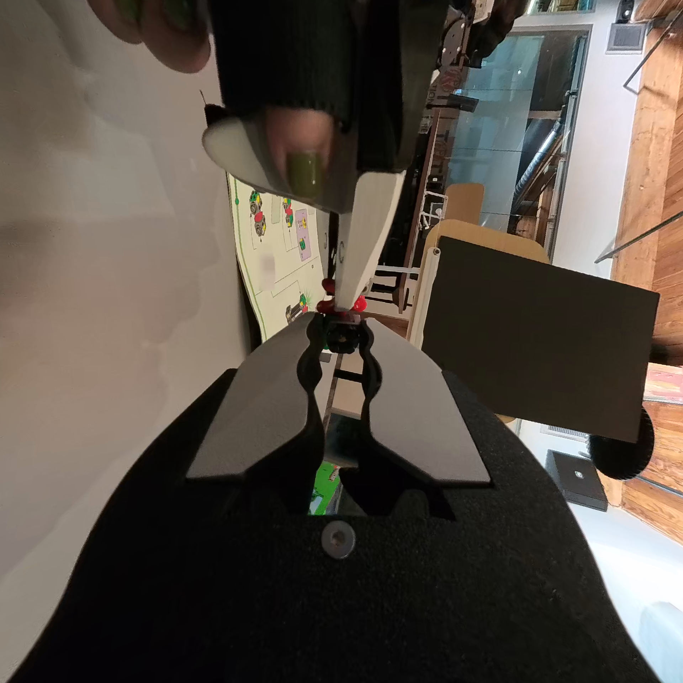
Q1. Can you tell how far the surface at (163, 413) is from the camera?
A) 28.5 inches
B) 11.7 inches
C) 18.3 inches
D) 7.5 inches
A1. D

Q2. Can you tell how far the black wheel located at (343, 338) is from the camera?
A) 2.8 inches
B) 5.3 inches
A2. B

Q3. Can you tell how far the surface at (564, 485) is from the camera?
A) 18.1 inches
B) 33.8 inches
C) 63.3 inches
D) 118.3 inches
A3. D

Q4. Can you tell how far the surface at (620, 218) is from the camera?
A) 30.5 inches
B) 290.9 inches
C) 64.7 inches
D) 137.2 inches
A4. D

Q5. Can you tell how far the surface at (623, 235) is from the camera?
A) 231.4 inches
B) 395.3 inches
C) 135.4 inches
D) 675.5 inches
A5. C

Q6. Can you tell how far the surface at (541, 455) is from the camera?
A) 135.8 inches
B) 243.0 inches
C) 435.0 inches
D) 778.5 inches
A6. A

